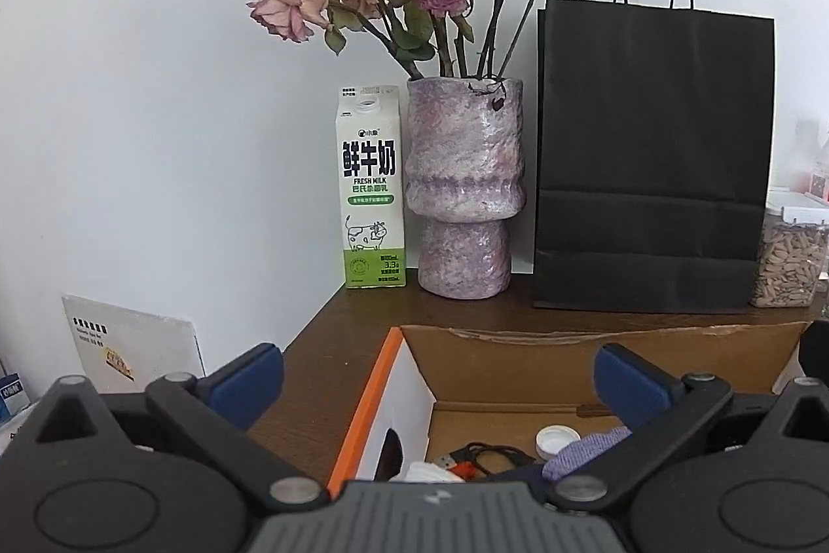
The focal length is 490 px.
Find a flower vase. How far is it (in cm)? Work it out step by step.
Location: (463, 165)
Opposite edges: (462, 79), (468, 299)
Apparent size = √((468 − 462)² + (299 − 79)²) = 220 px
Physical size ≈ 24.1 cm
Depth = focal length × physical size / apparent size = 490 × 24.1 / 220 = 53.7 cm
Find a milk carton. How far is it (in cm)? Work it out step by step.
Location: (369, 112)
Opposite edges: (366, 86), (374, 286)
Apparent size = √((374 − 366)² + (286 − 86)²) = 200 px
Physical size ≈ 23.6 cm
Depth = focal length × physical size / apparent size = 490 × 23.6 / 200 = 57.8 cm
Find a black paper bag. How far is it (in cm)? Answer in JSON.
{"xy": [657, 103], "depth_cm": 45.8}
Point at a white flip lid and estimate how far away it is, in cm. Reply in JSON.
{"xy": [795, 206], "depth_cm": 44.1}
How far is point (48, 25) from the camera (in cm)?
68.7
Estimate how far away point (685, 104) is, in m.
0.450
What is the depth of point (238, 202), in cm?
70.1
